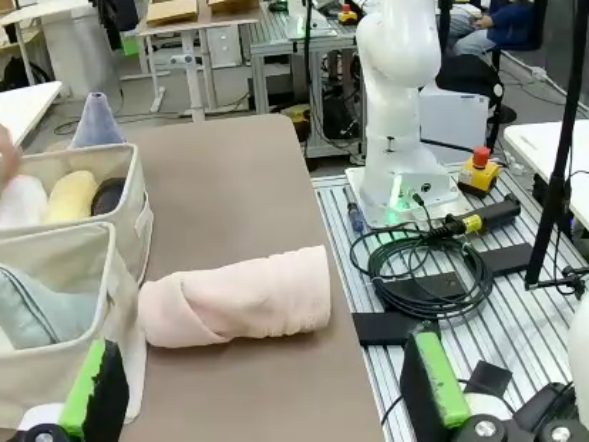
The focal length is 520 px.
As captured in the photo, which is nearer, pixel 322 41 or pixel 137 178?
pixel 137 178

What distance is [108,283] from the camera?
0.55 meters

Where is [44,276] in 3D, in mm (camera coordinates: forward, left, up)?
(646, 340, -78)

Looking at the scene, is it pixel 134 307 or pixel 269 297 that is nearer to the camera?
pixel 269 297

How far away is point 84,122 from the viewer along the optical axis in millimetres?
910

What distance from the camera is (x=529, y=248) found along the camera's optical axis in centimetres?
95.8

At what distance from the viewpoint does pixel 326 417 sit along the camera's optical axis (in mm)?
539

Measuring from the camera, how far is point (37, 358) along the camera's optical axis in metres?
0.45

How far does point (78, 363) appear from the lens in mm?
466

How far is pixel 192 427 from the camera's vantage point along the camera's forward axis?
0.53 meters

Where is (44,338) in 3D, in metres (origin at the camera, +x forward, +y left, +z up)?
(0.478, 0.255, -0.124)

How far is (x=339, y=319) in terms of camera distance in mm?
661

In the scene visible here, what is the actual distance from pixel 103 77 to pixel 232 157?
3.97 m

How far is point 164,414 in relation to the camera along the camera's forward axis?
21.47 inches

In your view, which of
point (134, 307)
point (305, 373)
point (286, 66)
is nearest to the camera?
point (305, 373)

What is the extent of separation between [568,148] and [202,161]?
0.69 m

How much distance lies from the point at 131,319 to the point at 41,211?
29.1cm

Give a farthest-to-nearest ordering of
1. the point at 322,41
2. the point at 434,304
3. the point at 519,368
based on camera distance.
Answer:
the point at 322,41 → the point at 434,304 → the point at 519,368

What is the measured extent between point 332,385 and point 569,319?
0.51m

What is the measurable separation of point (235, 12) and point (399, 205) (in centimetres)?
175.4

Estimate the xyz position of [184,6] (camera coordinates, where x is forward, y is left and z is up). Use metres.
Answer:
(2.392, 0.541, 1.081)

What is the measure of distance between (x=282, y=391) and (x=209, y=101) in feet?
11.75

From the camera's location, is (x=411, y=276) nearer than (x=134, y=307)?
No
